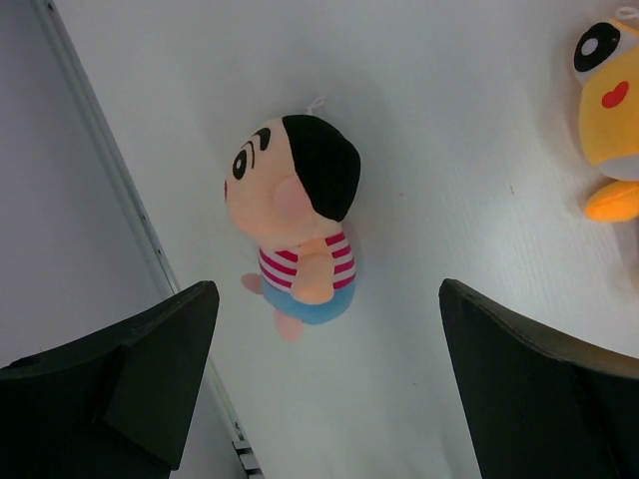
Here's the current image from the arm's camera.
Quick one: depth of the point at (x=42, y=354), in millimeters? 78
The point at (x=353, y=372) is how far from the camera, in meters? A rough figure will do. 0.39
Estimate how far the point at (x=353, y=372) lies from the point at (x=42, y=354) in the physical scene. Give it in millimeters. 339
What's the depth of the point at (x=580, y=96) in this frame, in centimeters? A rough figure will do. 27
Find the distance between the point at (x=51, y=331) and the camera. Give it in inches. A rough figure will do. 15
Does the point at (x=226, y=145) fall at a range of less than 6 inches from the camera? No
